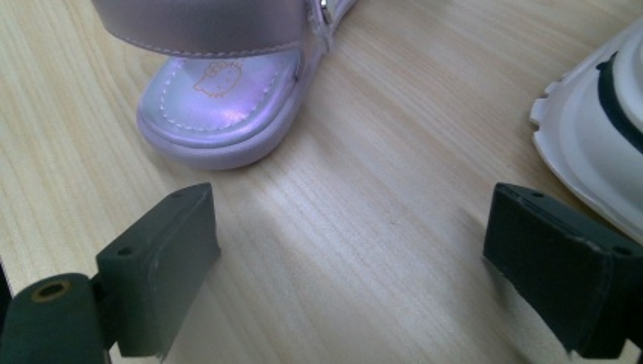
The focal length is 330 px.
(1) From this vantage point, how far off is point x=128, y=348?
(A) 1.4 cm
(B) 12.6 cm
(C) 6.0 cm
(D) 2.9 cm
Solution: C
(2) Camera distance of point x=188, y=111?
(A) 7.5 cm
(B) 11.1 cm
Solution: B
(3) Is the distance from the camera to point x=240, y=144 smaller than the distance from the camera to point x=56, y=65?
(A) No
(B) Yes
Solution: B
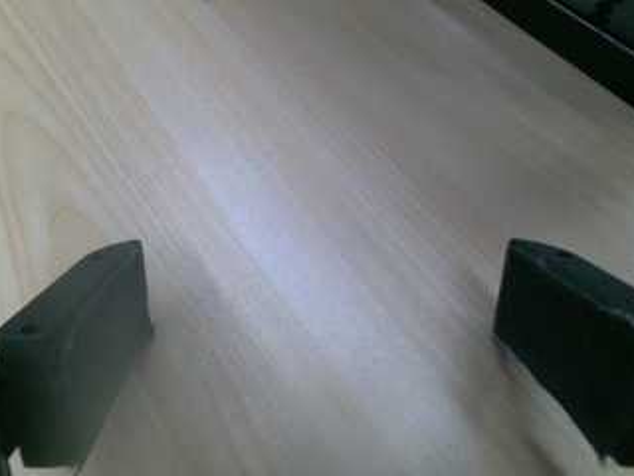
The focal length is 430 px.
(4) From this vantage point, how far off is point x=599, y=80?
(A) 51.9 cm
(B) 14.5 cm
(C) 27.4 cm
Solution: B
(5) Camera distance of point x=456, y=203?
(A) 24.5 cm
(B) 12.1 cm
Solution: B
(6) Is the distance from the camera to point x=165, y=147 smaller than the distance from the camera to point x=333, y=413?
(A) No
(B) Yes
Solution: A
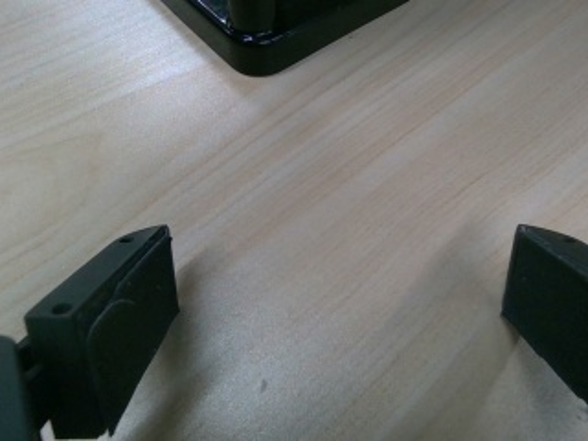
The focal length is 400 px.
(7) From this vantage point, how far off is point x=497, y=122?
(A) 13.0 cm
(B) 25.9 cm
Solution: A
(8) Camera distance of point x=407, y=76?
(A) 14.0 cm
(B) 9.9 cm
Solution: A
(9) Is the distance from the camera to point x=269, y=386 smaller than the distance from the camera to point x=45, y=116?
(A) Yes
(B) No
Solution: A
